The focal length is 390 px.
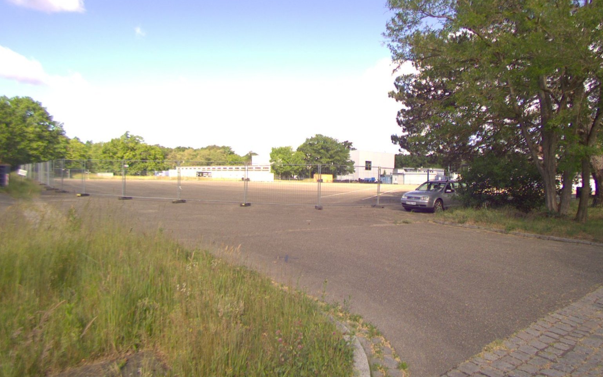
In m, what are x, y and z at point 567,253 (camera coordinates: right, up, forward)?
(5.62, -1.33, 7.97)

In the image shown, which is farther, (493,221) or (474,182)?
(474,182)

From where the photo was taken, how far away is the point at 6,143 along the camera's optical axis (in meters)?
62.4

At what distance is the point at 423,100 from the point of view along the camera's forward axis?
20.5 m

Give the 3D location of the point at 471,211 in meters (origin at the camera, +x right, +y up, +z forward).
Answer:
(5.91, -0.79, 13.28)

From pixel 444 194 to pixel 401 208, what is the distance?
2.19 m

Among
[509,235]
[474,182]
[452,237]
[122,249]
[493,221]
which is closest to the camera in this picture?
[122,249]

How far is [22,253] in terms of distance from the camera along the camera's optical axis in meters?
4.30

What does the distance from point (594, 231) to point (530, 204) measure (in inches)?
154

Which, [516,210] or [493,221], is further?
[516,210]

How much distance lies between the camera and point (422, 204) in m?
16.8

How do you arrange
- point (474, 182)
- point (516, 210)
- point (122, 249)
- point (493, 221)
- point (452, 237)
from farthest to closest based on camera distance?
point (474, 182), point (516, 210), point (493, 221), point (452, 237), point (122, 249)

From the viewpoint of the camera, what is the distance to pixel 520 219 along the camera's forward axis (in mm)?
12460

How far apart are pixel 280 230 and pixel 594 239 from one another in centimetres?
818

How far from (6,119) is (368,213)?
227 feet

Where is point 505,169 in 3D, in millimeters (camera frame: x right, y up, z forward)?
(7869, 726, 14665)

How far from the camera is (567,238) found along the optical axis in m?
10.2

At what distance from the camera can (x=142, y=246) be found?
6127mm

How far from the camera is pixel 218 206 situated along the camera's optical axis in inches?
690

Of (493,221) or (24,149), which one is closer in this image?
(493,221)

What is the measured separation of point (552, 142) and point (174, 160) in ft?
52.8

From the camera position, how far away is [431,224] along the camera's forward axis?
12.9 m

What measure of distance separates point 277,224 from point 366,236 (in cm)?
313
